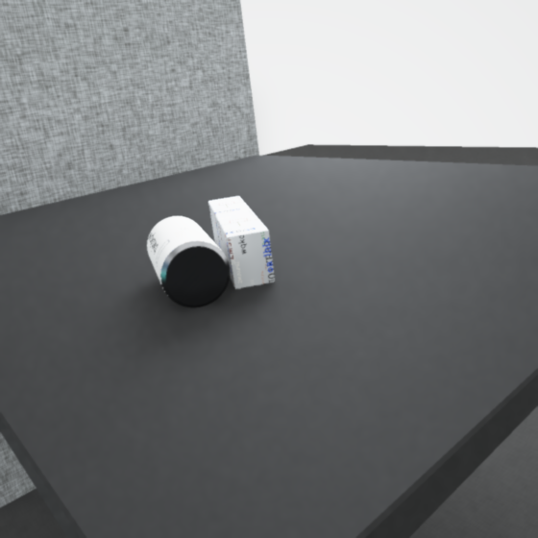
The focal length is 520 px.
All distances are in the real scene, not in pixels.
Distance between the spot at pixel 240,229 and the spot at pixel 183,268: 0.085 m
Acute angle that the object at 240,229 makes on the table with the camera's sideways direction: 78 degrees
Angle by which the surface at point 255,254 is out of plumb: 0 degrees
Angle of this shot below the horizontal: 20 degrees
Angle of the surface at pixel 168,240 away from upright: 61 degrees
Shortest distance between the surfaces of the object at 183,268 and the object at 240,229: 0.007 m
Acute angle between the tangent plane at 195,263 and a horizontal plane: 90 degrees
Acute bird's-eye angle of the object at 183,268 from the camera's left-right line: 71 degrees
